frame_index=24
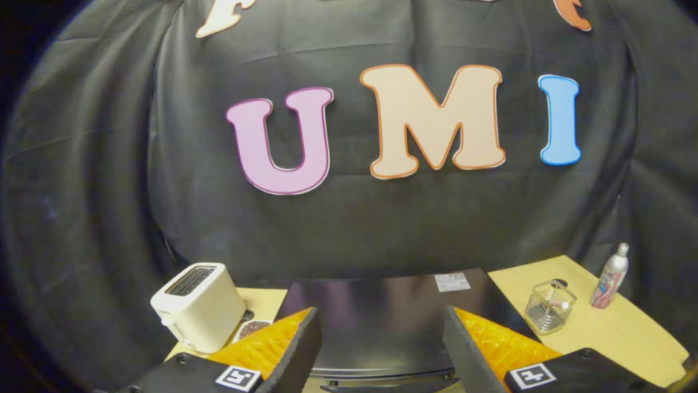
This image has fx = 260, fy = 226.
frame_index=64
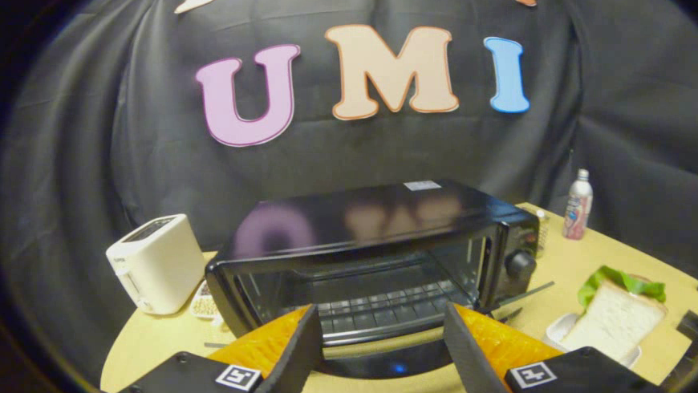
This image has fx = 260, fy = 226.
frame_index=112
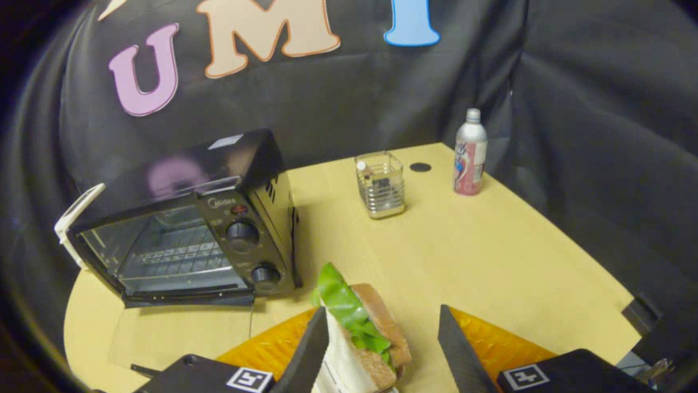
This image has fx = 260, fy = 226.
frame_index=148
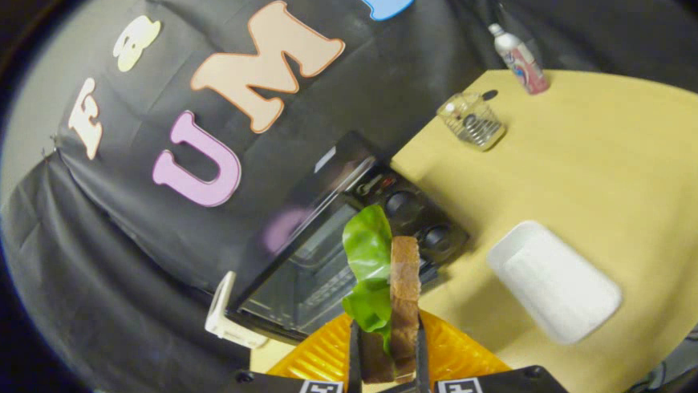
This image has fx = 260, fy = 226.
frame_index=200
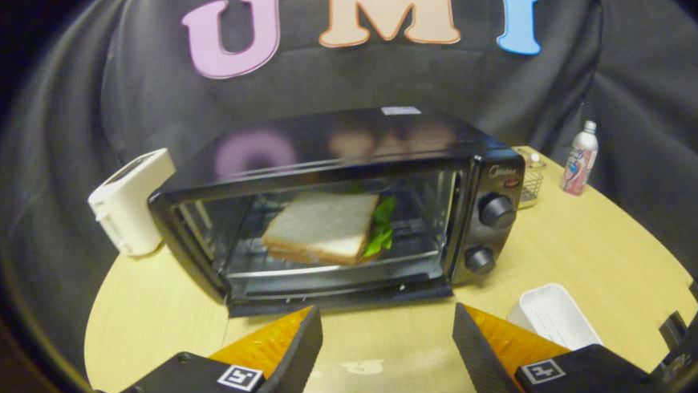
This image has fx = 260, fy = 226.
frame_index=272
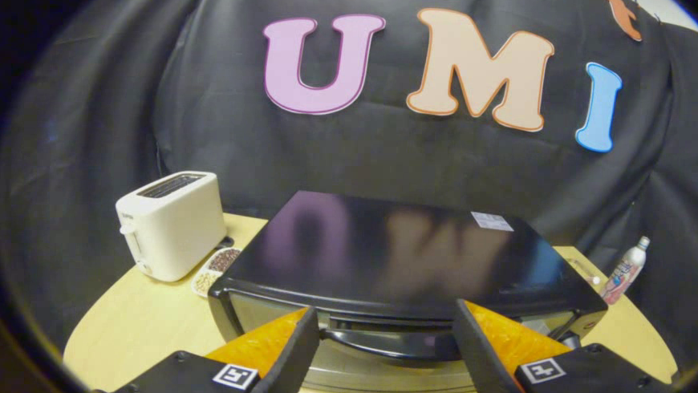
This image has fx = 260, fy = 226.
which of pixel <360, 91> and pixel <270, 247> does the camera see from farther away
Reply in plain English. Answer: It would be pixel <360, 91>.
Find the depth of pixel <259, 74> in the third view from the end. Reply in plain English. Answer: 63.4 centimeters, roughly.
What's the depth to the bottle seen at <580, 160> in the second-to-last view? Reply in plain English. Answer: Approximately 40.3 centimeters.
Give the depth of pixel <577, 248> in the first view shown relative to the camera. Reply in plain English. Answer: 64.2 centimeters, roughly.
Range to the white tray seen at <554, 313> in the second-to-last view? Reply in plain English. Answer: Approximately 20.2 centimeters.
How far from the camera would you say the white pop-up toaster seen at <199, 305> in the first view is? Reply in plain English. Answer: I'd say 43.7 centimeters.
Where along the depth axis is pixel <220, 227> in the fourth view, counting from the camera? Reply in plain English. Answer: About 85.2 centimeters from the camera.
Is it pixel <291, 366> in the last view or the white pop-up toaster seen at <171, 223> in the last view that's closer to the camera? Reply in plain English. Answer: Pixel <291, 366> in the last view is nearer the lens.
